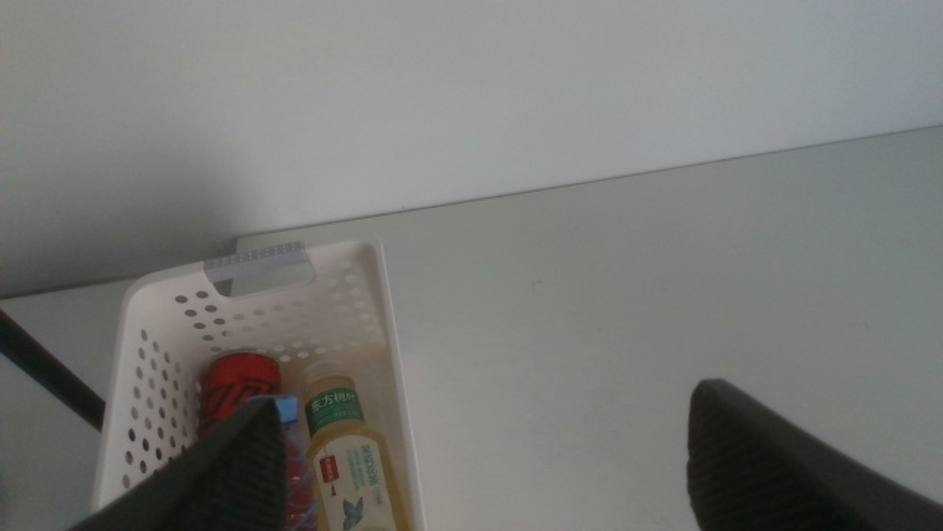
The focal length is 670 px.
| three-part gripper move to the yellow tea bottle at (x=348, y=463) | Left: 88 mm, down: 222 mm, forward: 274 mm. |
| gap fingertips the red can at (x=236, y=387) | 438 mm. |
